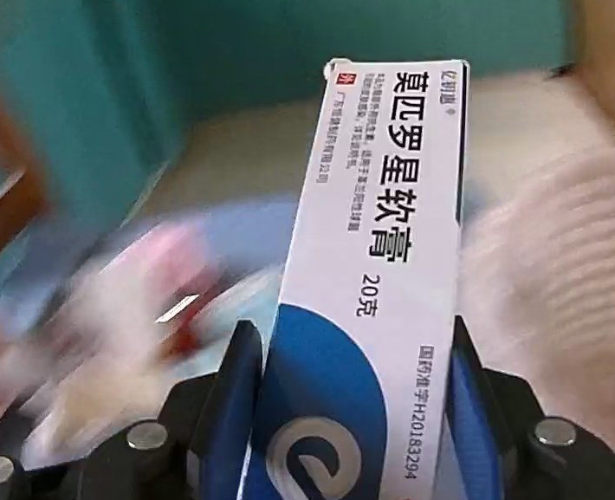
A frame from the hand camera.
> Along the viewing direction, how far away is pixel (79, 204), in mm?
1124 mm.
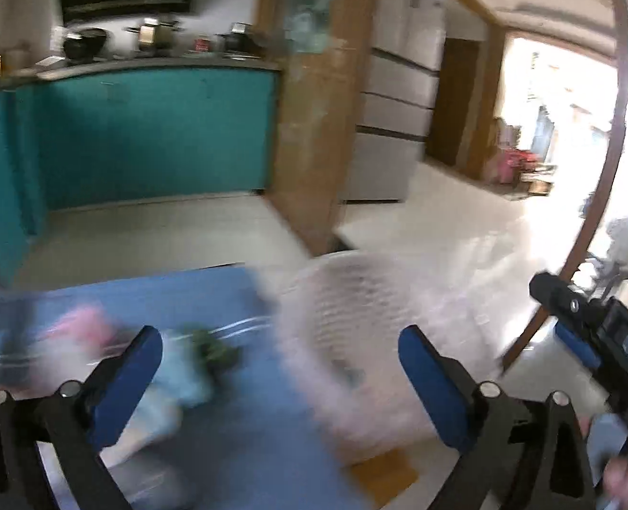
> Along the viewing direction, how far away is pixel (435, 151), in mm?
3923 mm.
